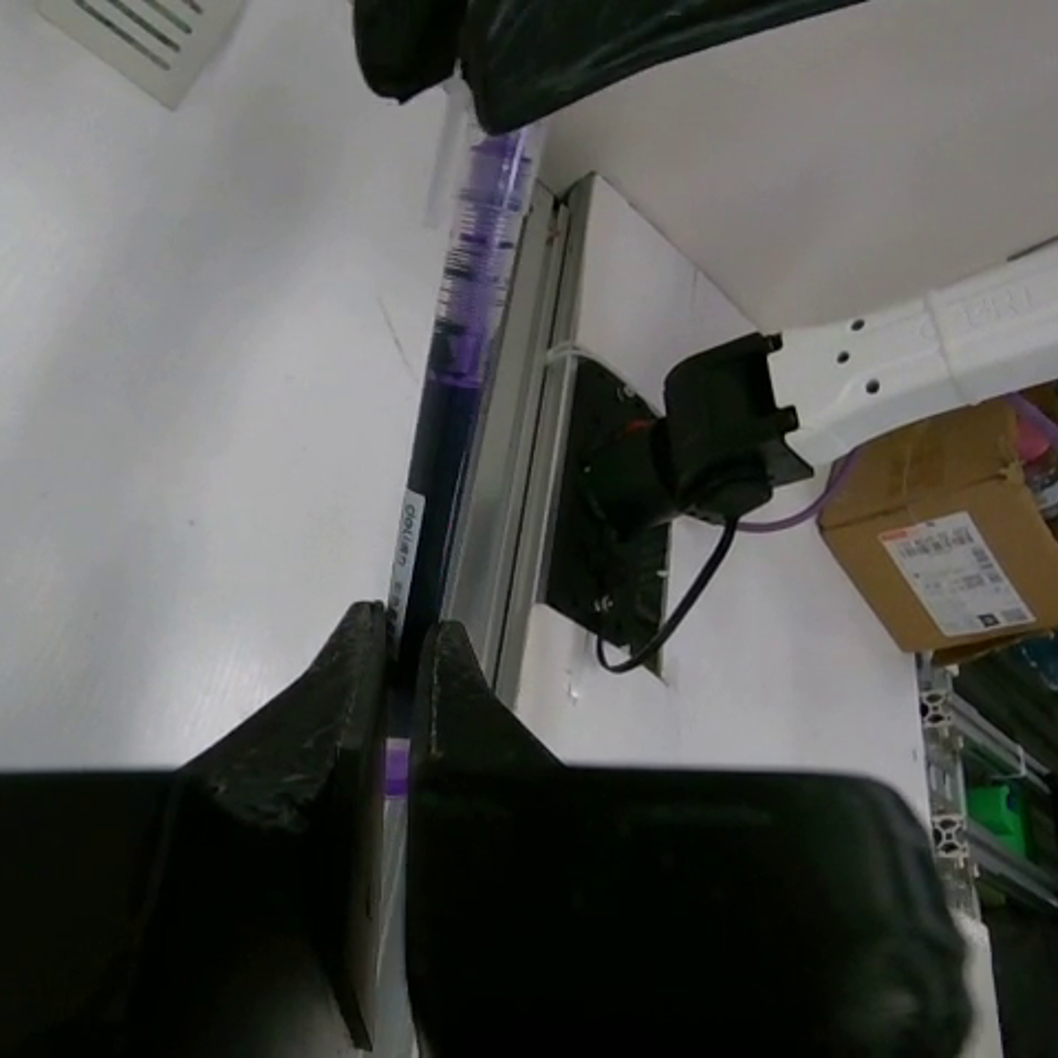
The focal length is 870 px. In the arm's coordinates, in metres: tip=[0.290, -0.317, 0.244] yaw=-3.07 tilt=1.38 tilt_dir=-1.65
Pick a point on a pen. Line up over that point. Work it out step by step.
Pen: pixel (444, 422)
Spot straight below the gripper: (37, 795)
Error right in the picture ≈ -0.012 m, after correcting for the viewing angle (in raw pixels, the point is right of the landing spot)
Error up in the picture ≈ 0.025 m
Picture right, in the arm's axes = (cos(yaw), sin(yaw)) = (cos(-3.07), sin(-3.07)) = (-0.997, -0.072)
Picture up, in the arm's axes = (-sin(yaw), cos(yaw)) = (0.072, -0.997)
Move = error right * picture right + error up * picture up = -0.012 * (-0.997, -0.072) + 0.025 * (0.072, -0.997) = (0.014, -0.024) m
New position = tip + move = (0.290, -0.317) + (0.014, -0.024) = (0.304, -0.341) m
Length of the move = sqrt(0.014^2 + (-0.024)^2) = 0.028 m
Lined up before the move (within 0.02 m)? 0.028 >= 0.02, so no
